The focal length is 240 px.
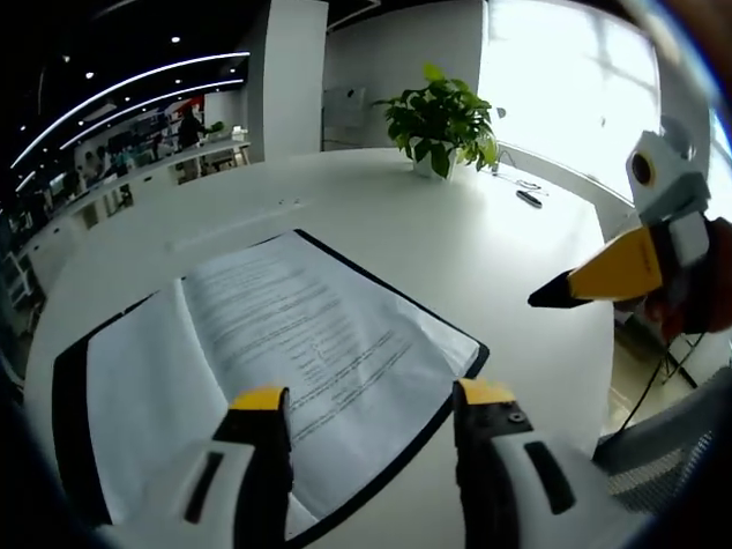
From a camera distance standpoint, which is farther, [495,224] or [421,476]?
[495,224]

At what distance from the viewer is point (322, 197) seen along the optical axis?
0.50m

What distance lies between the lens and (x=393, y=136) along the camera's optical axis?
0.71 meters

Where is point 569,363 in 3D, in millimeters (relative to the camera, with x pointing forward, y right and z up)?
(178, 216, -94)

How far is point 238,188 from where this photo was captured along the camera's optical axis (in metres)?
0.57

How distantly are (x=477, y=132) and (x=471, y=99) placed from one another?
11.2 centimetres

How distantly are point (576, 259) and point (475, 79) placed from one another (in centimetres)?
231.1

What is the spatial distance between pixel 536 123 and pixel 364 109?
206.6cm

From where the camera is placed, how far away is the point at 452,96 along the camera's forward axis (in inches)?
21.34

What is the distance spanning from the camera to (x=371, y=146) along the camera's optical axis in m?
2.80

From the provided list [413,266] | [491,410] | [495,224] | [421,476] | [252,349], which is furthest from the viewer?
[495,224]

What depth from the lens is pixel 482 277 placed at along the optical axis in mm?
293

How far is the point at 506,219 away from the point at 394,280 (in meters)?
0.37

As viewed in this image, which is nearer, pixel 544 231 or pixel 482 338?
pixel 482 338

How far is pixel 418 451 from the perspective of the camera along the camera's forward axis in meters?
0.13

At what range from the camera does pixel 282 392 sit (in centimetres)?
9.4

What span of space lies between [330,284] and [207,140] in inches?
188.80

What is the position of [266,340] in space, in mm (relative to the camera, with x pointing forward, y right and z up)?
(188, -84, -55)

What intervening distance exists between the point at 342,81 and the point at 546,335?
3680 millimetres

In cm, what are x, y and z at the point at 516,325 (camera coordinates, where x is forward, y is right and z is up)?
(22.6, 16.4, -5.5)

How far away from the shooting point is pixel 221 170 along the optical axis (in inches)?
132.51

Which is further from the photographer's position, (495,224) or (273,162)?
(273,162)

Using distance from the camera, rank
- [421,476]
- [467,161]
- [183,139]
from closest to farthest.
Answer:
[421,476] < [467,161] < [183,139]
